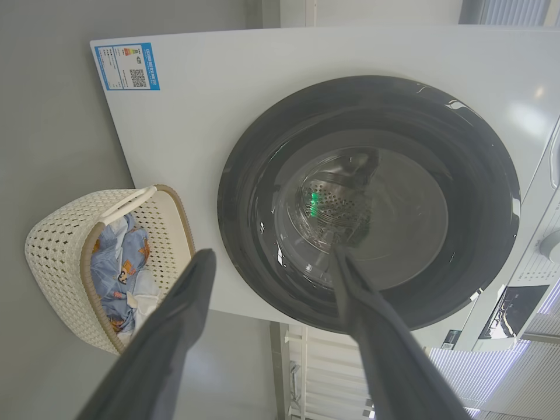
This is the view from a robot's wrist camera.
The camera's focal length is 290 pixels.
what is distance of the surface at (x=94, y=317) to the camera
Answer:
400 mm
Depth comparison between the surface at (x=507, y=126) and the surface at (x=493, y=291): which is farther?
Answer:
the surface at (x=493, y=291)
In this picture, how far from the camera is the surface at (x=223, y=189)?
Answer:
479 mm
Which of the surface at (x=474, y=174) and the surface at (x=501, y=307) is at the front, depth-wise?
Answer:
the surface at (x=474, y=174)
